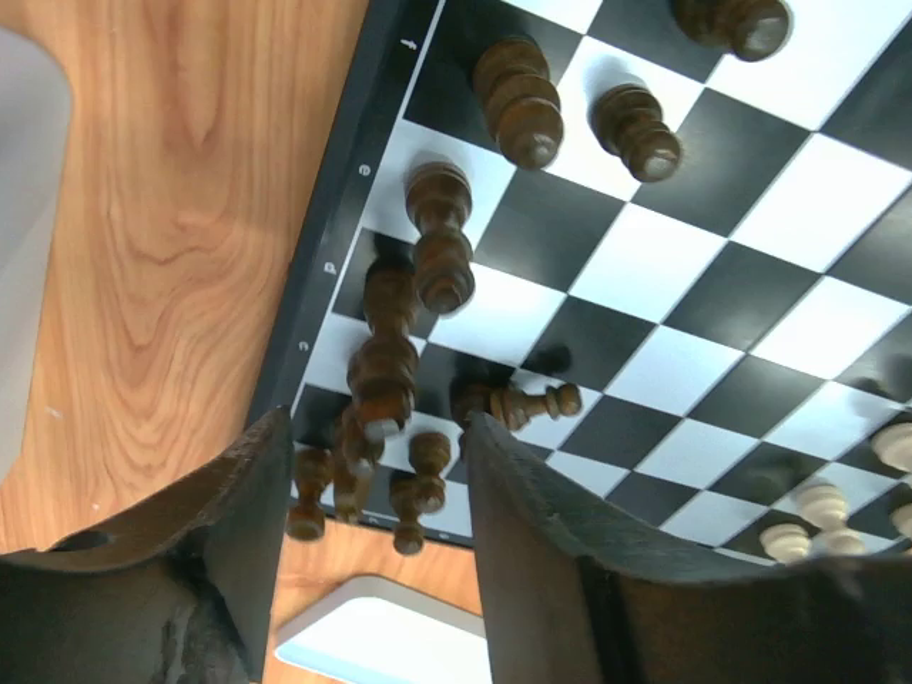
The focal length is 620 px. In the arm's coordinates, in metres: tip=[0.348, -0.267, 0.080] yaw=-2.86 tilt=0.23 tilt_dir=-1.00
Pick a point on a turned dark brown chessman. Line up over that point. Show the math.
Turned dark brown chessman: at (510, 77)
Going straight down, the gripper lands at: (379, 420)
Error right in the image ≈ 0.025 m
Error up in the image ≈ 0.072 m
Image right, in the arm's axes = (cos(yaw), sin(yaw)) = (cos(-2.86), sin(-2.86)) = (-0.961, -0.278)
Image up, in the arm's axes = (-sin(yaw), cos(yaw)) = (0.278, -0.961)
Move = error right × image right + error up × image up = 0.025 × (-0.961, -0.278) + 0.072 × (0.278, -0.961) = (-0.004, -0.076) m
Target = tip + move = (0.348, -0.267) + (-0.004, -0.076) = (0.344, -0.343) m
Distance to move = √((-0.004)² + (-0.076)²) = 0.076 m
Lined up to begin with (within 0.02 m)? 0.076 ≥ 0.02, so no
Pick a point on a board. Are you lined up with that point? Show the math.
Board: at (745, 292)
Going straight down, the gripper lands at: (379, 420)
Error right in the image ≈ 0.103 m
Error up in the image ≈ 0.010 m
Image right, in the arm's axes = (cos(yaw), sin(yaw)) = (cos(-2.86), sin(-2.86)) = (-0.961, -0.278)
Image up, in the arm's axes = (-sin(yaw), cos(yaw)) = (0.278, -0.961)
Move = error right × image right + error up × image up = 0.103 × (-0.961, -0.278) + 0.010 × (0.278, -0.961) = (-0.096, -0.038) m
Target = tip + move = (0.348, -0.267) + (-0.096, -0.038) = (0.252, -0.305) m
Distance to move = √((-0.096)² + (-0.038)²) = 0.103 m
Lined up (within 0.02 m)? 0.103 ≥ 0.02, so no
